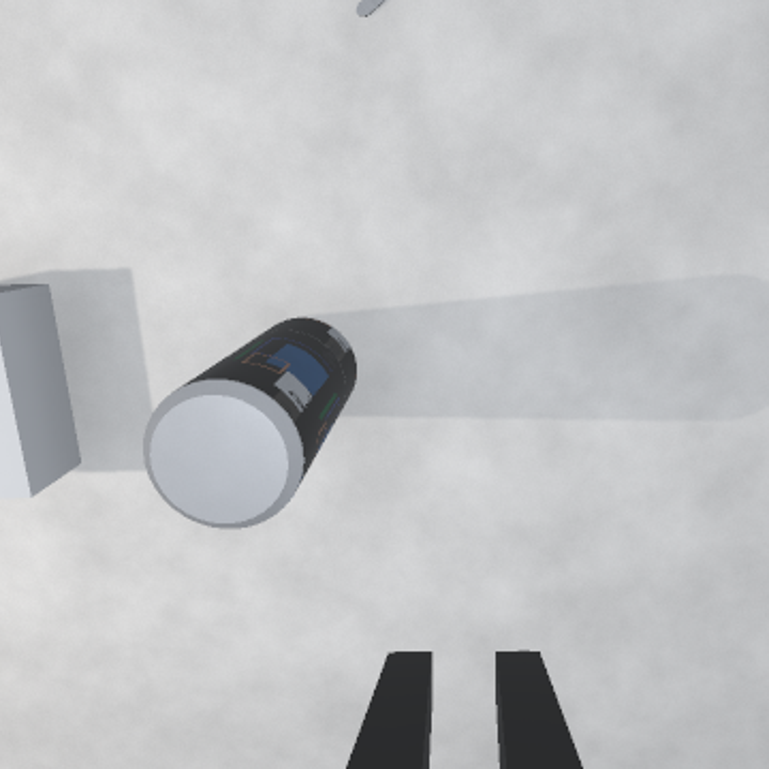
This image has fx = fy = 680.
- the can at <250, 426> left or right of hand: left
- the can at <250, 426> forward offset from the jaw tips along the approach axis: 0.110 m
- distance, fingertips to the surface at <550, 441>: 0.253 m
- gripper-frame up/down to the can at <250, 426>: 0.005 m up
